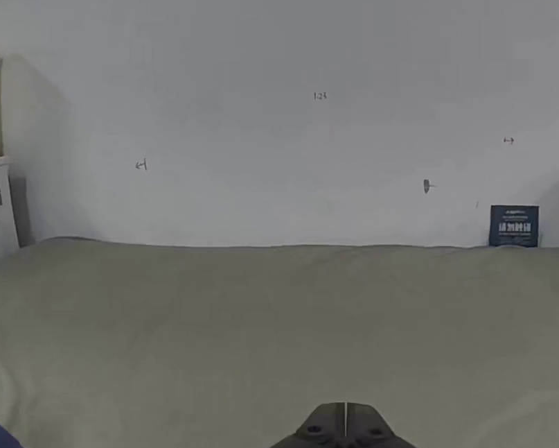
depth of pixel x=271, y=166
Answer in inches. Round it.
About 50 in
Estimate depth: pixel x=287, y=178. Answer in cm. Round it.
About 127 cm
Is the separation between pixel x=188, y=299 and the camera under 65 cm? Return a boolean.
False
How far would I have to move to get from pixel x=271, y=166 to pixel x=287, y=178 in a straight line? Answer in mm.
About 66 mm
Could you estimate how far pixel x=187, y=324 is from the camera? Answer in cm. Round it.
About 73 cm
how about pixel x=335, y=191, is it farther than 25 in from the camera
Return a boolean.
True
